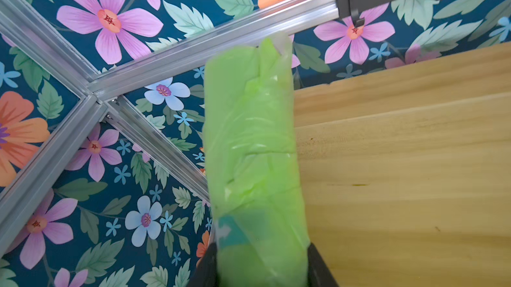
Moving at the same steady speed straight from the camera, which could the gripper reach last, the green roll or the wallpaper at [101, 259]? Return JSON.
=> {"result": "the wallpaper"}
Reading the picture like a line of English text, which of the wallpaper or the green roll would you reach last? Return JSON.
=> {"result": "the green roll"}
To help a person at the camera spot the wallpaper, should I tell them it's right or left of the green roll? Return JSON.
=> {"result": "left"}
Would the wallpaper need a longer hook than the green roll to pull it in to the camera? Return JSON.
=> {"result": "yes"}
Trimming the picture strip by strip from its bottom, does the wallpaper survive longer than the green roll? Return JSON.
=> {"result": "no"}
